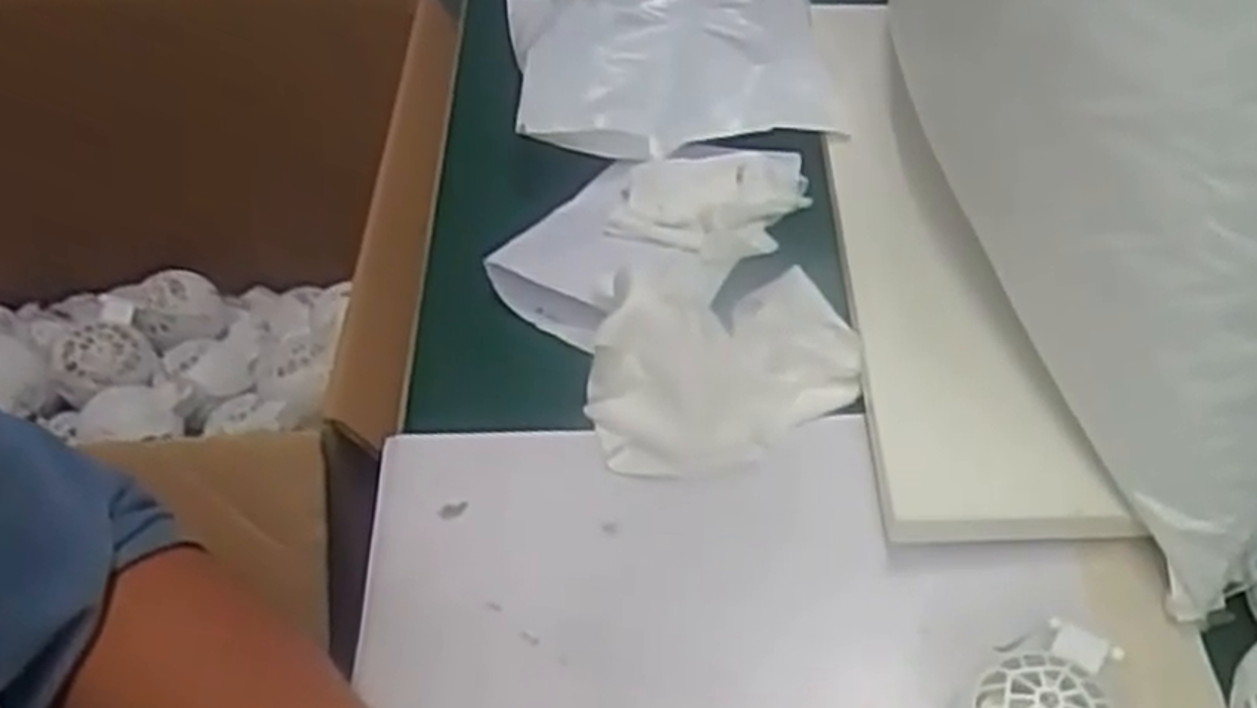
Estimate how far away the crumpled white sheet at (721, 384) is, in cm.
55.6
